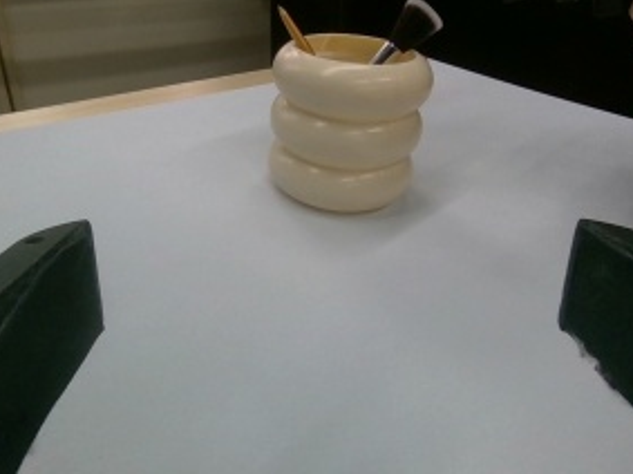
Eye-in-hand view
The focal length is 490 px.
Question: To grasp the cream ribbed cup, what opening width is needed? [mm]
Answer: 96

